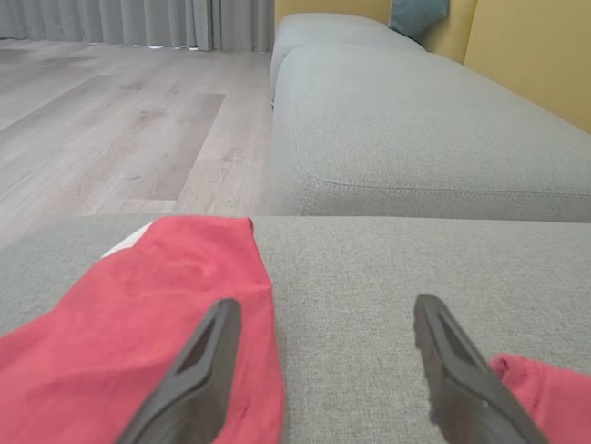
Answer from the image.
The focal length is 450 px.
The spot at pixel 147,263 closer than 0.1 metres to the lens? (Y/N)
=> N
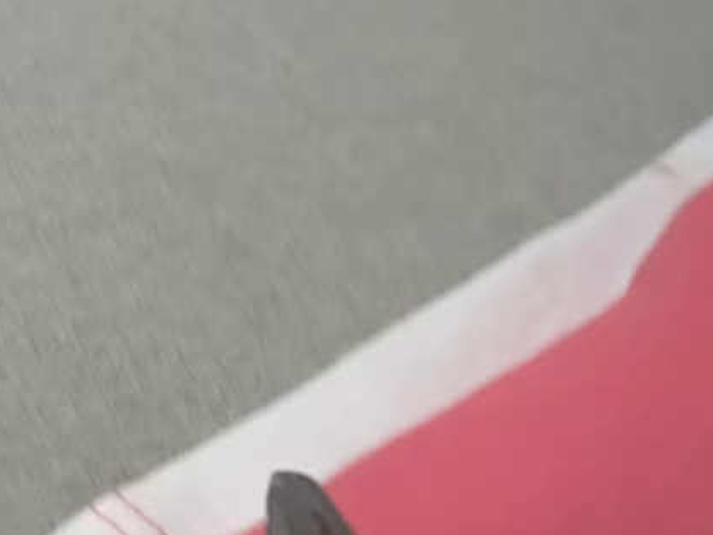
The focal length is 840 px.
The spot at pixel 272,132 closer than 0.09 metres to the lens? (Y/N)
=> N
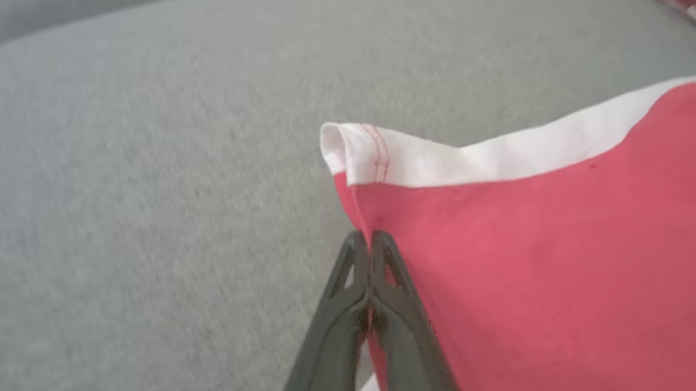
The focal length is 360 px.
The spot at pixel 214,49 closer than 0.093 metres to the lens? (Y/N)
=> N
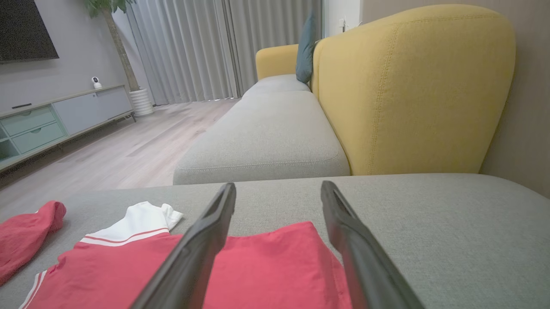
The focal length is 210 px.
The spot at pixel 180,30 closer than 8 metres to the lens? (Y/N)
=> Y
